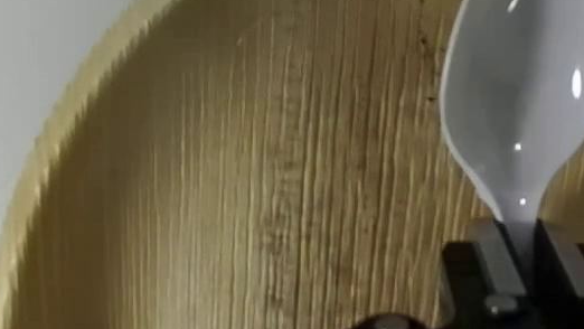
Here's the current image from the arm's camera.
The straight-line distance between the round wooden-looking plate @ column 199, row 170 and the white plastic spoon @ column 530, row 46 is nine centimetres.
Straight-line distance, the spot at pixel column 110, row 9 to the spot at pixel column 453, row 216: eleven centimetres.
In this image, the depth of the spot at pixel column 453, row 216 is roughly nineteen centimetres.
